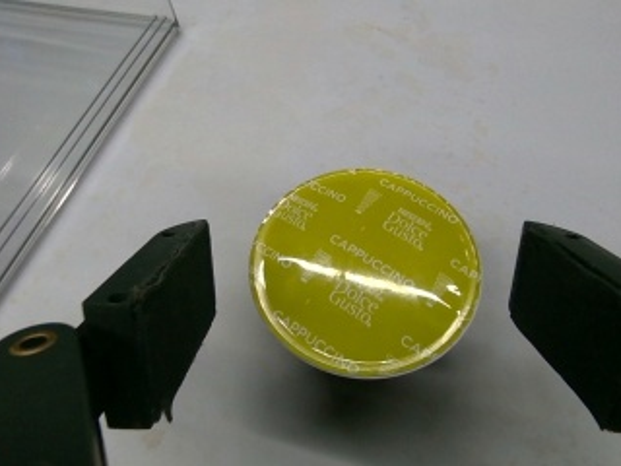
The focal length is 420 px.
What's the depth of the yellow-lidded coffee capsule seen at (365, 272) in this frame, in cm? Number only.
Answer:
9.7
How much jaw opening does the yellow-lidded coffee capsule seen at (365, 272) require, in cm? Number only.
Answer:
5.3
